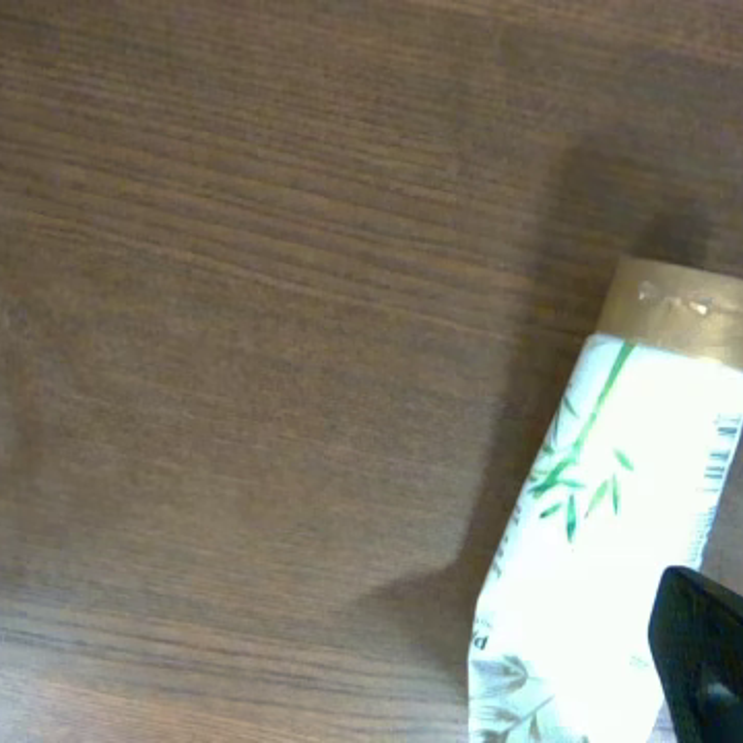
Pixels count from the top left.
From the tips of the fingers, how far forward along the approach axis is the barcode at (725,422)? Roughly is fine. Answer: For the fingertips to be even with the barcode at (725,422), the arm must advance 10 centimeters.
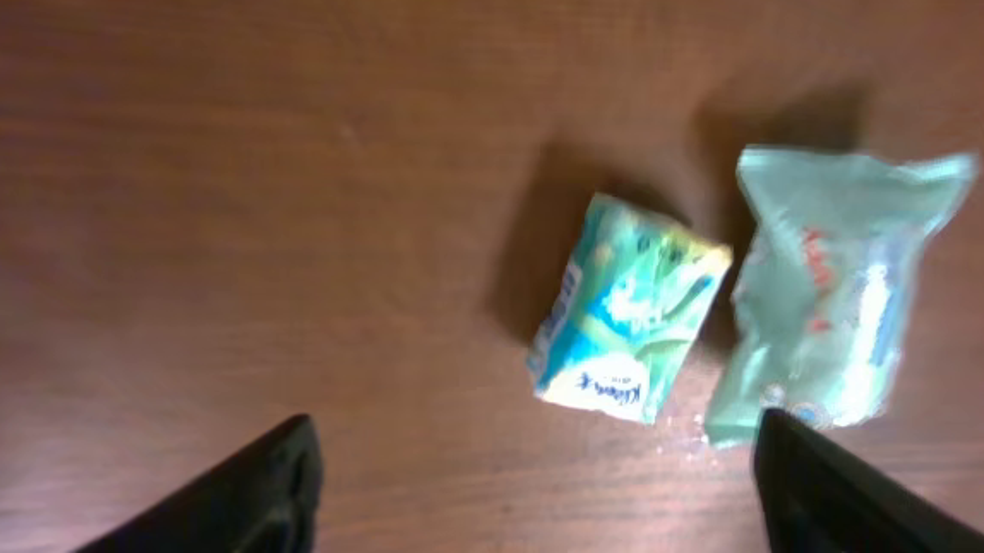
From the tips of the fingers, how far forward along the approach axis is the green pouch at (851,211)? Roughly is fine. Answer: For the fingertips to be even with the green pouch at (851,211), the arm must advance 10 centimeters.
